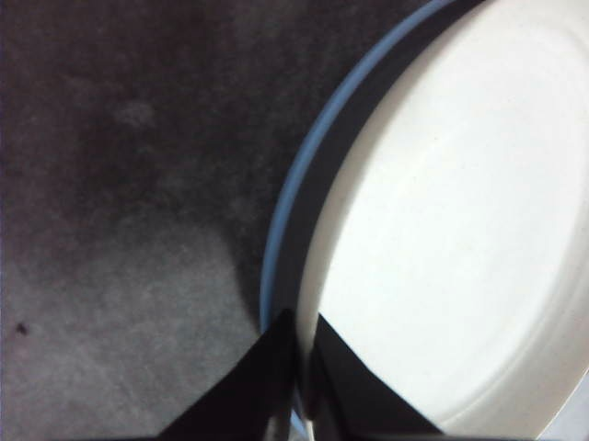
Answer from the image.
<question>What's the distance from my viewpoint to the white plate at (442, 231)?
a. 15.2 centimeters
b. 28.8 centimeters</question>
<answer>a. 15.2 centimeters</answer>
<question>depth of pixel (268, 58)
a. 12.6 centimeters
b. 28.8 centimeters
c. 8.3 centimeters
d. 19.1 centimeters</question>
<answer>a. 12.6 centimeters</answer>
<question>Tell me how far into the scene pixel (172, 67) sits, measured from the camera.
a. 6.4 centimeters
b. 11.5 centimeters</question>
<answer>b. 11.5 centimeters</answer>
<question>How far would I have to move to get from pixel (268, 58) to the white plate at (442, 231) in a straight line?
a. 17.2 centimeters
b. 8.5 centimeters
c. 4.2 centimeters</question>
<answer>b. 8.5 centimeters</answer>
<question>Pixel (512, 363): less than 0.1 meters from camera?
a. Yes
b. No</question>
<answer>b. No</answer>
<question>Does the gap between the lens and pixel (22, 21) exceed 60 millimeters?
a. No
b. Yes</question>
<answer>b. Yes</answer>
